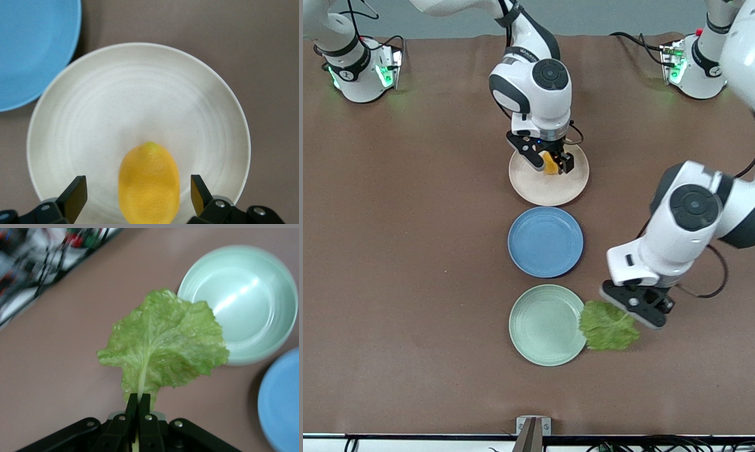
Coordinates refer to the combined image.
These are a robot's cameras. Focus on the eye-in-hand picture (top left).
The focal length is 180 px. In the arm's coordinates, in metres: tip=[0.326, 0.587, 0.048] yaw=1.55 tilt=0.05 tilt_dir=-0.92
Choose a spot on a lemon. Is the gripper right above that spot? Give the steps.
Lemon: at (149, 184)
Spot straight below the gripper: (138, 178)
Offset right in the image ≈ 0.011 m
Offset up in the image ≈ -0.001 m
Image right, in the arm's axes = (cos(yaw), sin(yaw)) = (cos(1.55), sin(1.55)) = (0.021, 1.000)
Image up, in the arm's axes = (-sin(yaw), cos(yaw)) = (-1.000, 0.021)
Move = offset right × image right + offset up × image up = 0.011 × (0.021, 1.000) + (-0.001) × (-1.000, 0.021) = (0.001, 0.011) m
Goal = tip + move = (0.326, 0.587) + (0.001, 0.011) = (0.327, 0.598) m
Distance to move = √(0.001² + 0.011²) = 0.011 m
Lined up (within 0.02 m)? 0.011 < 0.02, so yes
